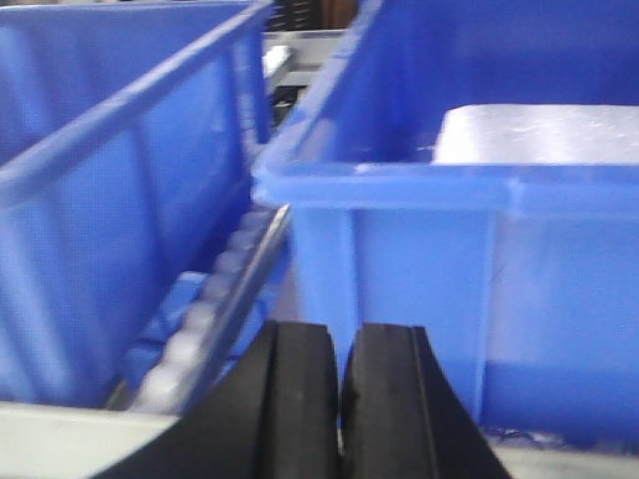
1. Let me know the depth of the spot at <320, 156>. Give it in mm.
Roughly 339 mm from the viewpoint.
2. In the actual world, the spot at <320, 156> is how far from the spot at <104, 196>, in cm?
Just about 13.9 cm.
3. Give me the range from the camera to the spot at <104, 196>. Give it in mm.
I'd say 377 mm.
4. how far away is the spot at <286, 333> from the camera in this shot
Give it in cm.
Estimated at 11.3 cm.
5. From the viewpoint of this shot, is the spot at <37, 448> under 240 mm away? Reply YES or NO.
NO
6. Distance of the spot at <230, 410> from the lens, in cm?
Around 8.6 cm.
